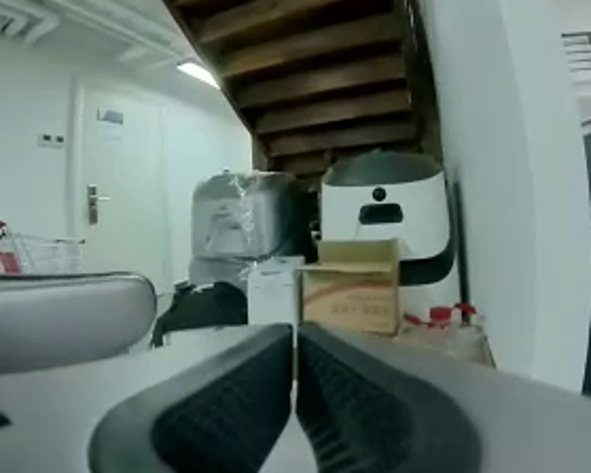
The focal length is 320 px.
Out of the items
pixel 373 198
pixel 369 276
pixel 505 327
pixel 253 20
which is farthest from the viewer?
pixel 253 20

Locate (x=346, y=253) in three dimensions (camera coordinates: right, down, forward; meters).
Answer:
(0.189, 0.066, 1.206)

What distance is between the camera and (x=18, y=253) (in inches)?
64.43

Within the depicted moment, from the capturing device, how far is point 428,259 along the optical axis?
3.769 ft

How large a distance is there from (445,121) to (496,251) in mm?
1269

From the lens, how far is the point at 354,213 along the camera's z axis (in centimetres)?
121.3

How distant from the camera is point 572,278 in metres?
0.41

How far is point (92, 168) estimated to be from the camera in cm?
244.3

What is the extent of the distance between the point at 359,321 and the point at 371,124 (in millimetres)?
1618

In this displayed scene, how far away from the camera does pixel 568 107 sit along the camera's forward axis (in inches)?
14.70

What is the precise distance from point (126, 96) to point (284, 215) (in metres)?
2.27

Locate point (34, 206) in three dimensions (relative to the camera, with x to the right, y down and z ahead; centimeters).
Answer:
(-193.0, -13.7, 201.1)

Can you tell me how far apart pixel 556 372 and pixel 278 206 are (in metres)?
1.30

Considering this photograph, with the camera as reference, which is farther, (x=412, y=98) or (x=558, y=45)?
(x=412, y=98)

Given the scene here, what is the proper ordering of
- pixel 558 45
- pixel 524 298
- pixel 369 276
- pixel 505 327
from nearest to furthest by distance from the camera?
pixel 558 45 → pixel 524 298 → pixel 505 327 → pixel 369 276

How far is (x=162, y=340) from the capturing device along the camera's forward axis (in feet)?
3.83

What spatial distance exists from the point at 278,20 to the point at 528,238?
1638 millimetres

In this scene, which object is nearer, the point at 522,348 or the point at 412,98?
the point at 522,348

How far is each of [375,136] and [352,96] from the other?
357 mm

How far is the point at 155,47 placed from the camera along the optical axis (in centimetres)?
226.8

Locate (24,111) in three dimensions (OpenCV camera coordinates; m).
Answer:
(-2.018, -0.820, 1.828)

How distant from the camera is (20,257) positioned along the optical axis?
165.8 centimetres

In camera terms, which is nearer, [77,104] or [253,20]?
[253,20]
